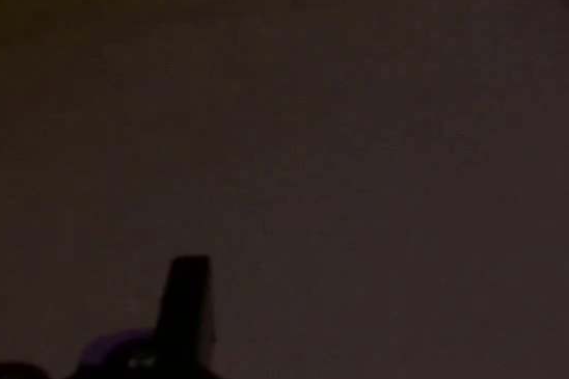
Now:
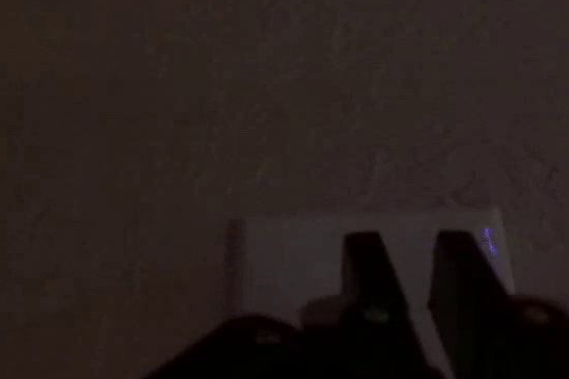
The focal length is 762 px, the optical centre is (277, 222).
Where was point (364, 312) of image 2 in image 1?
on the gripper
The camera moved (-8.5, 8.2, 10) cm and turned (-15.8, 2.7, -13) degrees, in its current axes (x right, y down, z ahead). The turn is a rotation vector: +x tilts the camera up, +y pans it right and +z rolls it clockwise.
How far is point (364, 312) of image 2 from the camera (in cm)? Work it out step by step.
In image 1: it moves with the camera, so can't triangulate
Estimated depth ≈ 12.9 cm
